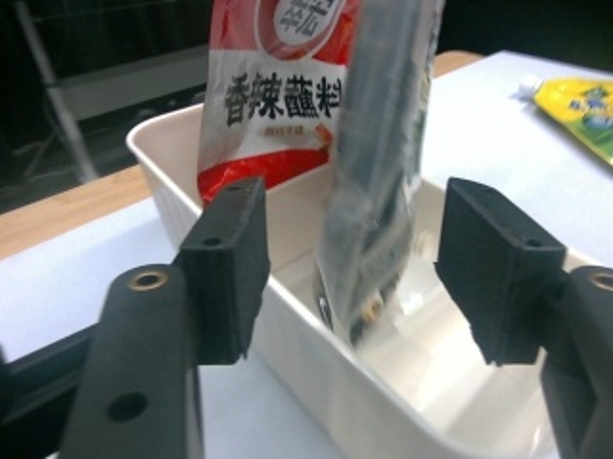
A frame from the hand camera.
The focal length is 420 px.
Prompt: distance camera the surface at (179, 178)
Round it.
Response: 26 centimetres

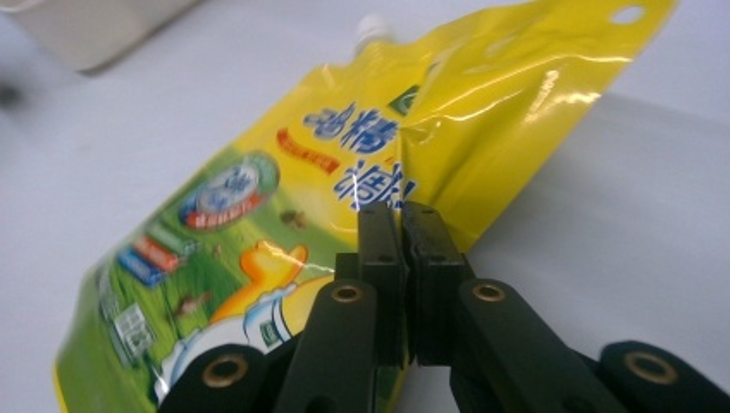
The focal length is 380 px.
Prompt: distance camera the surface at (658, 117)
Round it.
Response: 14 centimetres

